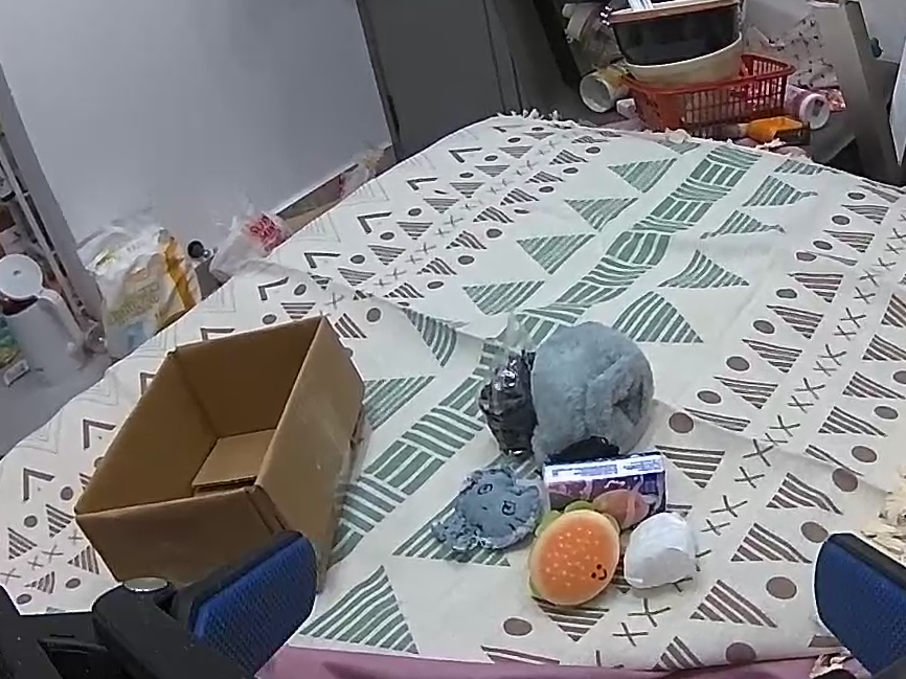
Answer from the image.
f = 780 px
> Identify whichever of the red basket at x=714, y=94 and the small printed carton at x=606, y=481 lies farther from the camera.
That's the red basket.
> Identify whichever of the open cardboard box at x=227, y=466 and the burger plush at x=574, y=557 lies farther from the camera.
That's the open cardboard box.
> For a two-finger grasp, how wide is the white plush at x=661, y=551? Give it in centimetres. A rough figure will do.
My estimate is 4 centimetres.
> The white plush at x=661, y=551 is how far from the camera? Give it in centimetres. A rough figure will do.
About 42 centimetres.
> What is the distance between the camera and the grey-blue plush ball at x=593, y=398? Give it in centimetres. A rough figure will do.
Around 48 centimetres.
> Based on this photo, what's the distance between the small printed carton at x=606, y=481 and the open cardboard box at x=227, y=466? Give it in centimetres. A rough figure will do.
roughly 33 centimetres
